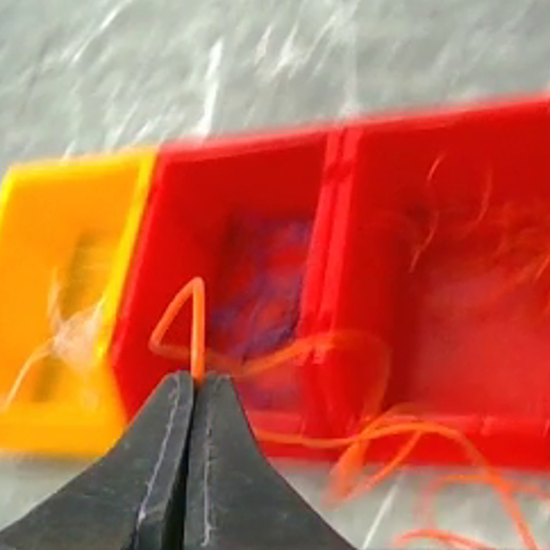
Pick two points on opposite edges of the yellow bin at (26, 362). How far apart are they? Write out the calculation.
Actual span ≈ 18.5 cm
Edges: (29, 453), (60, 162)
Span in the image = √((60 - 29)² + (453 - 162)²) = 293 px
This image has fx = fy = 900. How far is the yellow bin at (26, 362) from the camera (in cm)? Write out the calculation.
Depth = focal length × actual span / span in the image = 900 × 18.5 / 293 = 56.8 cm
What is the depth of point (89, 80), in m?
0.734
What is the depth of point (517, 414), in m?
0.451
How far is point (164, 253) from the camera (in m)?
0.524
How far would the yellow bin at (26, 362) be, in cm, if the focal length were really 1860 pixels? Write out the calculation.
Depth = focal length × actual span / span in the image = 1860 × 18.5 / 293 = 117.4 cm
